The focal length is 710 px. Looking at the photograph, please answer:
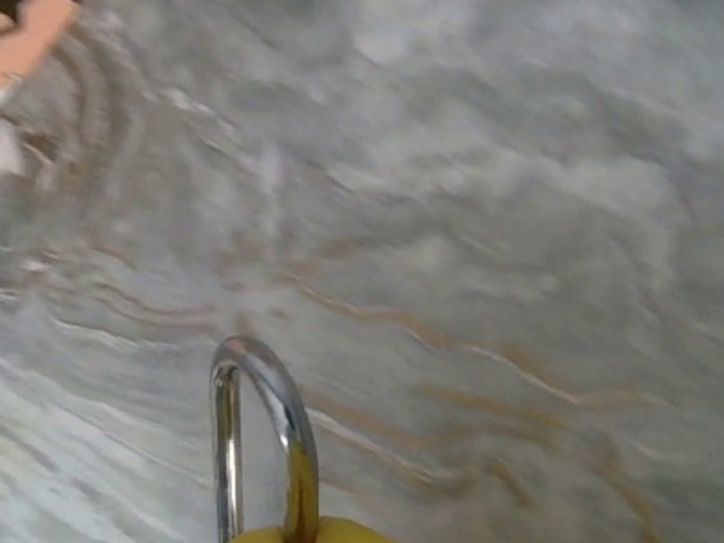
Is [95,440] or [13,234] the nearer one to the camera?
[95,440]

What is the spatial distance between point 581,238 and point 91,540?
0.421 ft

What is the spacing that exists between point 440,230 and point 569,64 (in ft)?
0.09

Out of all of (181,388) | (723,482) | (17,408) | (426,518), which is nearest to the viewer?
(723,482)

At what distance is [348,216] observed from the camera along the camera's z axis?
0.12m

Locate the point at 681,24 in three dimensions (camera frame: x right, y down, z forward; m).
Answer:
(0.038, -0.029, 0.088)

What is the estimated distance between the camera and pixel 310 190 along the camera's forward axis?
0.398 ft

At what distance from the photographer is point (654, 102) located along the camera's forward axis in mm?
89

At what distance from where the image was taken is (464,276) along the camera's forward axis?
0.10 meters

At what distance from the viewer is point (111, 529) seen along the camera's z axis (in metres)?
0.15

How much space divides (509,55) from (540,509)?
62mm

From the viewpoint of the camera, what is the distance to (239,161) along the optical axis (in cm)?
13.2

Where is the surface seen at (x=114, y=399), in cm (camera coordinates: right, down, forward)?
(-5.5, 2.8, 15.2)

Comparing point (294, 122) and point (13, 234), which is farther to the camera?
point (13, 234)

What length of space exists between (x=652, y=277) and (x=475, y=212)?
0.03 meters

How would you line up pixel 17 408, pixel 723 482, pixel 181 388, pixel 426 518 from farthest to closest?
1. pixel 17 408
2. pixel 181 388
3. pixel 426 518
4. pixel 723 482

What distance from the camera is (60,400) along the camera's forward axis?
0.543 feet

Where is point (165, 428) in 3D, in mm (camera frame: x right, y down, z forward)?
(-40, 32, 141)

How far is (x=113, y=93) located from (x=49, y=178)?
0.03 m

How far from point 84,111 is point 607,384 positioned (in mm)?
132

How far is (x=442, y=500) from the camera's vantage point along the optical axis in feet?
0.34

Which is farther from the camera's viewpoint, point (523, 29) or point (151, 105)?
point (151, 105)

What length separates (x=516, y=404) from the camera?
0.10 meters
